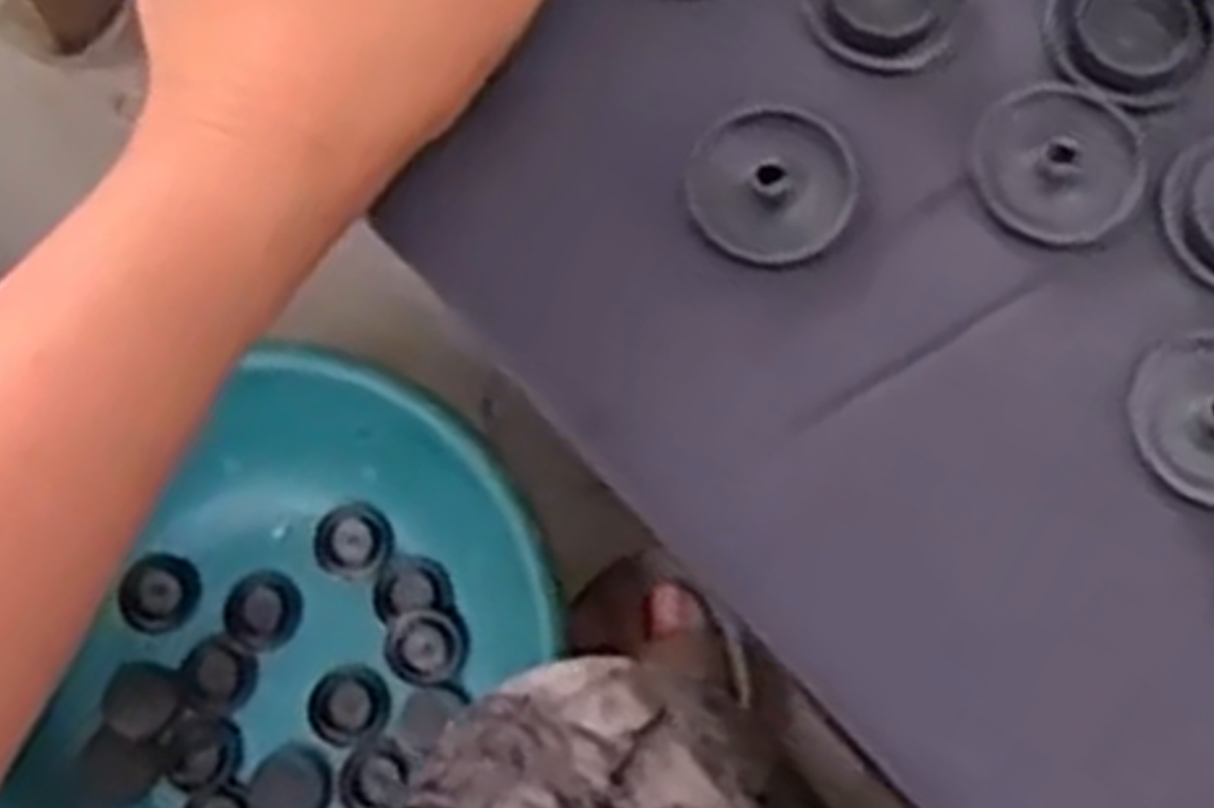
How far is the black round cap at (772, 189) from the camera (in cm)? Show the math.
Edge pixels: (684, 189), (860, 189)
Actual size: about 3.5 cm
Size in pixels = 860 - 684 = 176 px
Focal length: about 1990 px
Distance from the camera = focal length * actual size / size in pixels = 1990 * 3.5 / 176 = 39.6 cm
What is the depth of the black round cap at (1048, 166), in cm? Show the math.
Edge pixels: (971, 168), (1146, 168)
Actual size: about 3.5 cm
Size in pixels = 1146 - 971 = 175 px
Distance from the camera = focal length * actual size / size in pixels = 1990 * 3.5 / 175 = 39.8 cm
